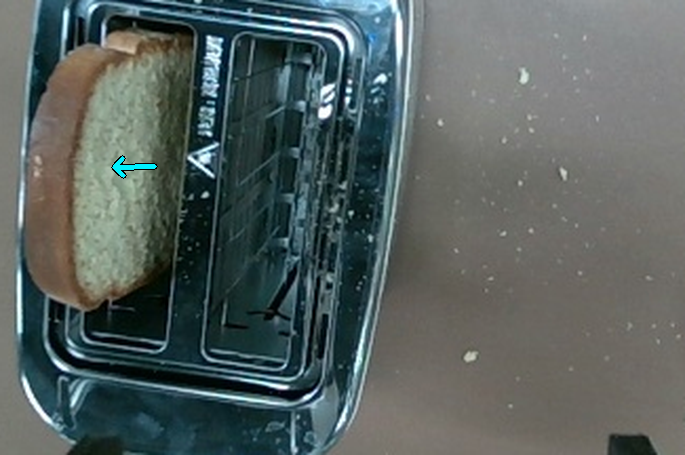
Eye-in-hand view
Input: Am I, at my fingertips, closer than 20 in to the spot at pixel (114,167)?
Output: yes
